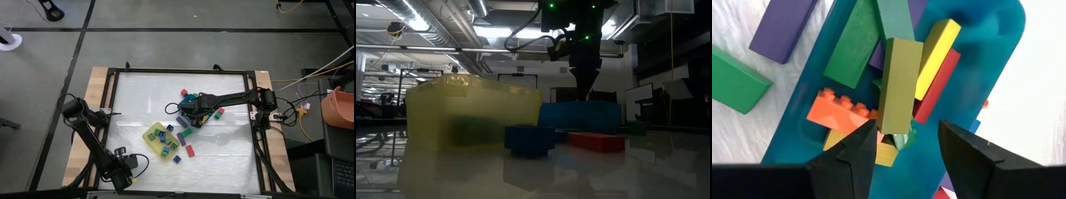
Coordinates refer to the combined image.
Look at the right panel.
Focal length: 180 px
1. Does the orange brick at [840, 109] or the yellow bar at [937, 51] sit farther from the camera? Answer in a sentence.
The more distant is the yellow bar.
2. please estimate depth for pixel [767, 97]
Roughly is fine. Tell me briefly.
Estimated at 153 millimeters.
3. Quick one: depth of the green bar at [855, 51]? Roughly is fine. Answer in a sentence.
It's about 149 millimeters away.
